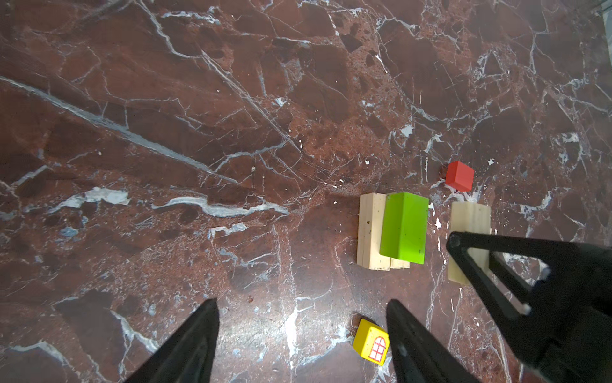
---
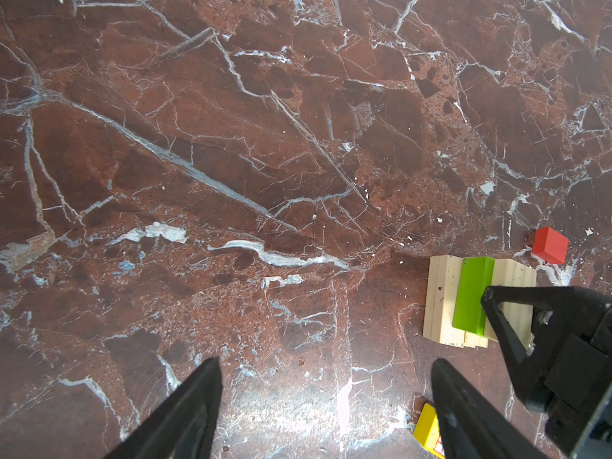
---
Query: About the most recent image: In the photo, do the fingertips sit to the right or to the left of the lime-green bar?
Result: left
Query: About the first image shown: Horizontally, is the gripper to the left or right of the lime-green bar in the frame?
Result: left
